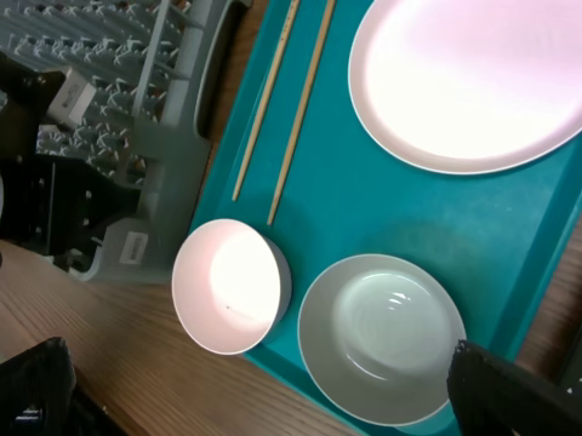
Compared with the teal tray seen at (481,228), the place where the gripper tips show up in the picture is lower.
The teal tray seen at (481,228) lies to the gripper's right.
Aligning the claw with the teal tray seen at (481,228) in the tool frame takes 16.8 cm to the right and 6.0 cm down.
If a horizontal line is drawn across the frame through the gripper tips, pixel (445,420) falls below it.
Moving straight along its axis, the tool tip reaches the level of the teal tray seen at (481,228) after 19.5 cm.
